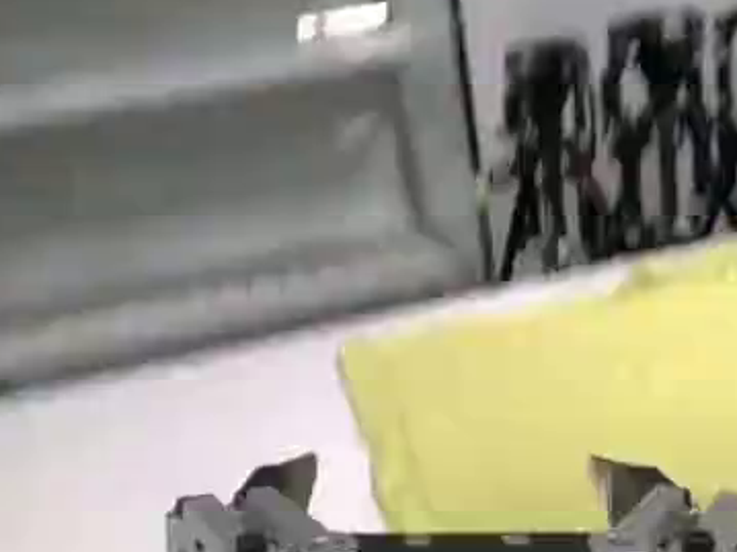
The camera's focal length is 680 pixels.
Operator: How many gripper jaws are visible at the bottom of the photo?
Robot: Two gripper jaws are visible.
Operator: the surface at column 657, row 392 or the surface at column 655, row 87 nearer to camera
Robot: the surface at column 657, row 392
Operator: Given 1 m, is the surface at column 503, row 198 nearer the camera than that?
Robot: nope
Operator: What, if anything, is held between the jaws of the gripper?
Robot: Nothing is held between the jaws of the gripper.
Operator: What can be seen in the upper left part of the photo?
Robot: It is a smooth grey panel with a recessed area.
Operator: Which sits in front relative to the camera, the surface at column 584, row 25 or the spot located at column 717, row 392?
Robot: the spot located at column 717, row 392
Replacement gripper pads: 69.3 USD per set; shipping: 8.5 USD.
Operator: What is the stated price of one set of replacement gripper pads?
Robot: 69.3 USD
